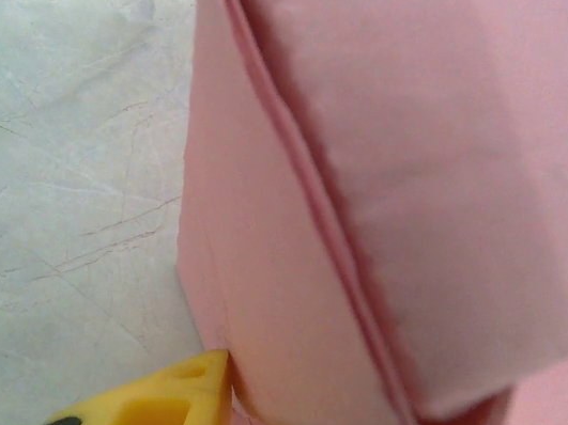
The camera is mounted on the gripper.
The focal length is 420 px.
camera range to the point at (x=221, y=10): 6 cm
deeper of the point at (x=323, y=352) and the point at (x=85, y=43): the point at (x=85, y=43)
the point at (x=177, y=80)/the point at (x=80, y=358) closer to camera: the point at (x=80, y=358)
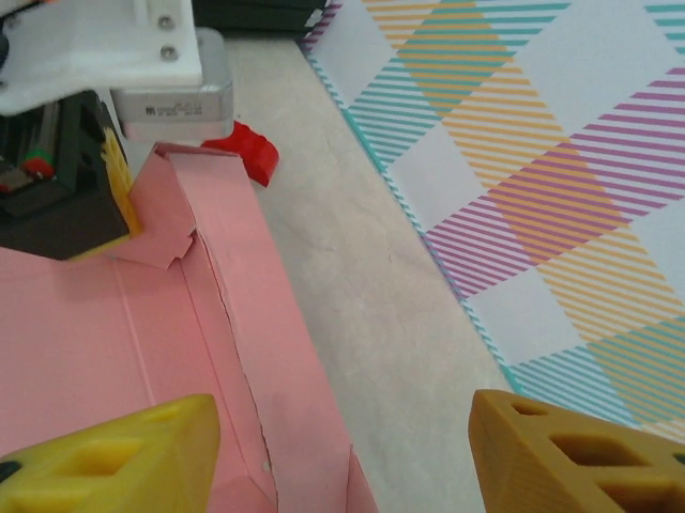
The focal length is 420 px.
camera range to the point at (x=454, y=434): 37 cm
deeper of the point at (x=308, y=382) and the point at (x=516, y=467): the point at (x=308, y=382)
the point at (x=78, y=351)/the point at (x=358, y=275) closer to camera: the point at (x=78, y=351)
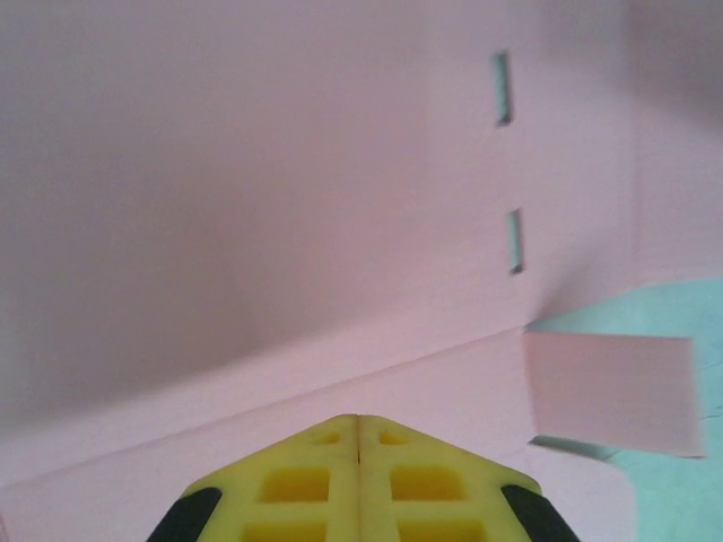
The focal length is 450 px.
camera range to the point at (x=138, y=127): 10 cm
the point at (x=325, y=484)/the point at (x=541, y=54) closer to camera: the point at (x=325, y=484)
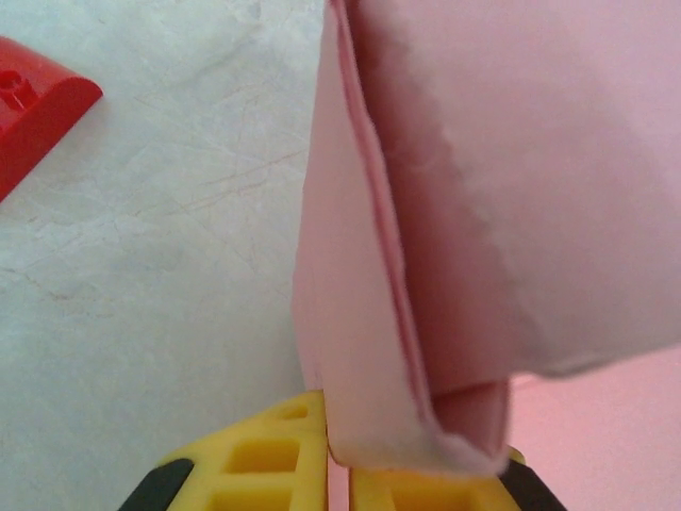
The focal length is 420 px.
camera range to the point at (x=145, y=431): 12 cm
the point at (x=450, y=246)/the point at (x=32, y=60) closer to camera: the point at (x=450, y=246)
